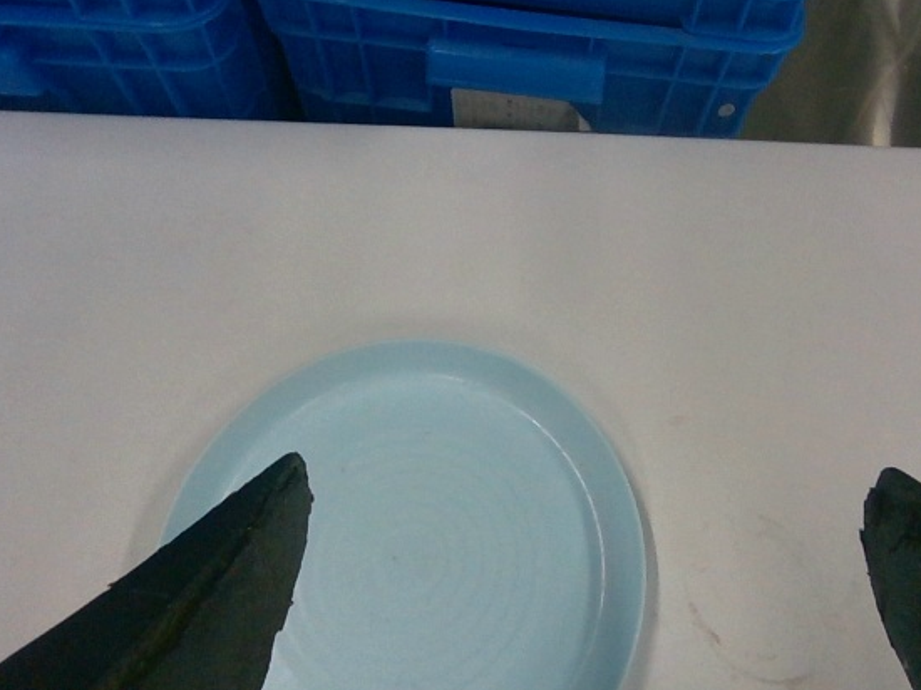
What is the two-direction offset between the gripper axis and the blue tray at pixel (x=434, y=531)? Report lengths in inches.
The gripper should go 1.8 in to the left and 5.4 in down.
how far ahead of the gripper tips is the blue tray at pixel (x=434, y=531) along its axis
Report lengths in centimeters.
11.6 cm along the approach axis.
